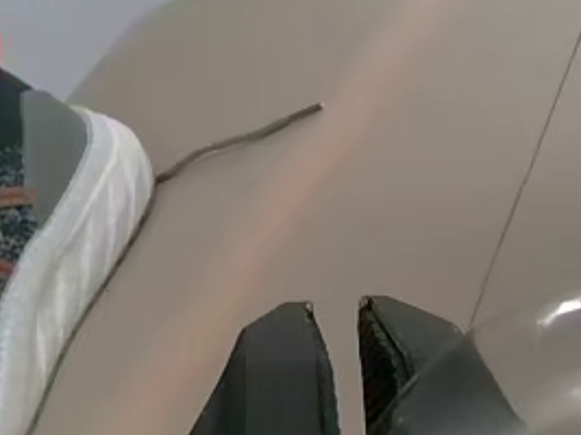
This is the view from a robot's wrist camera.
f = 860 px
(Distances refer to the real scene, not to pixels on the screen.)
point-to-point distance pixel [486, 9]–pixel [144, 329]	19.5 cm.
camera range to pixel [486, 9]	37.0 cm.
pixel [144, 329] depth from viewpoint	32.7 cm.
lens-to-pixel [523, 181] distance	27.7 cm.
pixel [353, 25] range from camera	43.0 cm.
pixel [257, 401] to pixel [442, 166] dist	24.2 cm.
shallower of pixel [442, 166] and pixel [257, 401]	Pixel [257, 401].
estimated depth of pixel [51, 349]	33.6 cm.
